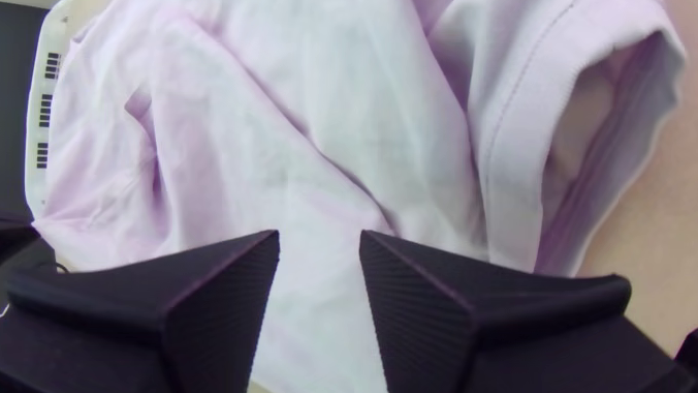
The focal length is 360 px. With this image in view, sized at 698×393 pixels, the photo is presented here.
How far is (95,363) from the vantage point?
3.4 cm

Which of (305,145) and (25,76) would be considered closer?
(305,145)

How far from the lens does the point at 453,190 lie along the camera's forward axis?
12.2 centimetres

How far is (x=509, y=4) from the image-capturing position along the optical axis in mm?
82

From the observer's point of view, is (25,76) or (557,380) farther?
(25,76)

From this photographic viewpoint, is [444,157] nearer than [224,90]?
Yes

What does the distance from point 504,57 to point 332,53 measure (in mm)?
65

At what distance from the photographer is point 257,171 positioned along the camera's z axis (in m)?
0.18

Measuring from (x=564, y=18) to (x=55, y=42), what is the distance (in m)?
1.17

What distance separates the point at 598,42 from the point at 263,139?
0.15 metres

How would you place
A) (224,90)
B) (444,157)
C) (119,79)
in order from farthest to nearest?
(119,79) > (224,90) > (444,157)

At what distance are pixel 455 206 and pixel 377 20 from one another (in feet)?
0.23

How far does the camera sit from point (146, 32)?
22.9 centimetres

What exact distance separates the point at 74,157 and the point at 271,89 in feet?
0.79

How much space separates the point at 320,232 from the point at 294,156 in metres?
0.04

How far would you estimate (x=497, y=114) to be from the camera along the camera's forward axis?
0.307ft

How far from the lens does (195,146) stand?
0.19m

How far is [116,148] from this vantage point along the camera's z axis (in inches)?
9.89

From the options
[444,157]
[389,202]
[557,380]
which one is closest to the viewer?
[557,380]

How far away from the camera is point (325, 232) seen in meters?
0.17

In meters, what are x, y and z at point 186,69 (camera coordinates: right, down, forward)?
(-0.094, -0.071, 0.180)

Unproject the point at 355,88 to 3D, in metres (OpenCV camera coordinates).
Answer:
(0.003, -0.039, 0.126)

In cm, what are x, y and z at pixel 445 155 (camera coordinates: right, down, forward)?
(3.2, -1.3, 11.5)
